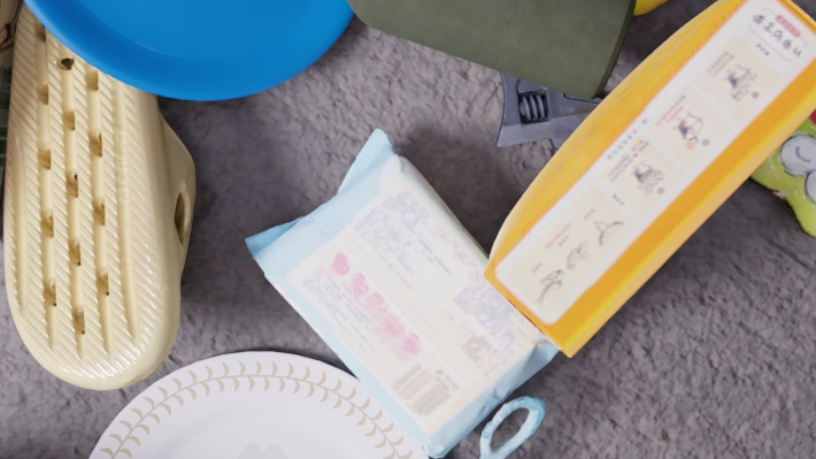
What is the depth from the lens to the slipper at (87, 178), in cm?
63.6
